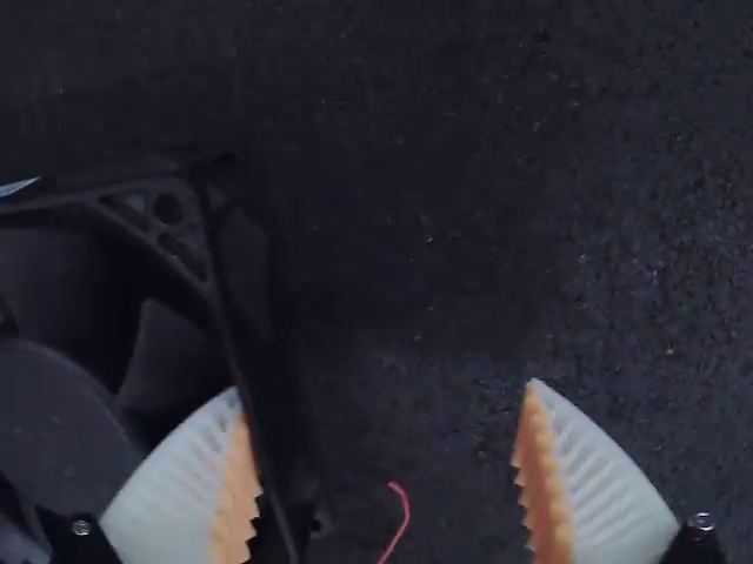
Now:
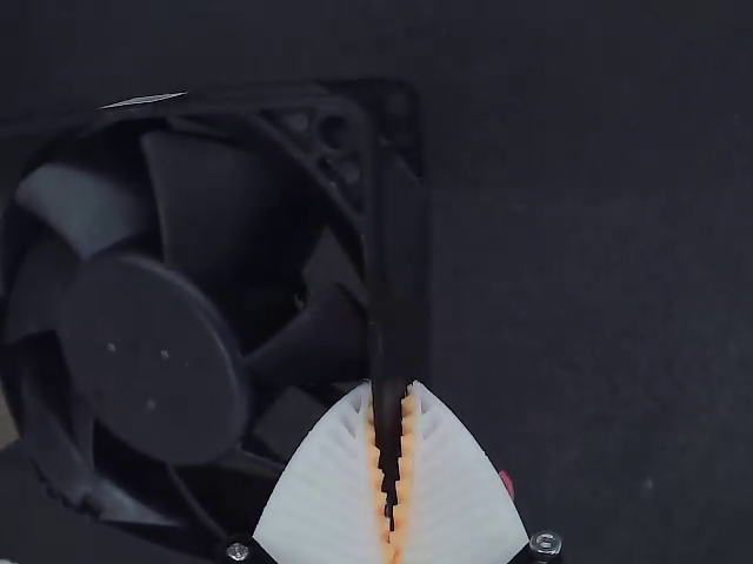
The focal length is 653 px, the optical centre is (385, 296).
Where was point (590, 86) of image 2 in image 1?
[358, 284]
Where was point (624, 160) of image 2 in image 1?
[416, 419]
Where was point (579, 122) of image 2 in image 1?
[330, 353]
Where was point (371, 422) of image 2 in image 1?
moved
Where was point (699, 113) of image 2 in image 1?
[593, 337]
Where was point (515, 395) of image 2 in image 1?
out of view
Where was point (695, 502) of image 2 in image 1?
out of view
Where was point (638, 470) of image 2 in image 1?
out of view
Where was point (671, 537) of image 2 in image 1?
out of view
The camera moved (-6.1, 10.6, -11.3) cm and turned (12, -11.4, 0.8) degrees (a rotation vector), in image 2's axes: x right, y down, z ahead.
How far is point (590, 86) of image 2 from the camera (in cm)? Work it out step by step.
Match in image 1: (358, 284)
Lens distortion: too large to triangulate
Depth ≈ 23.2 cm
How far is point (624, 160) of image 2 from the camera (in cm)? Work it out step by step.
Match in image 1: (416, 419)
Lens distortion: too large to triangulate
Depth ≈ 23.5 cm
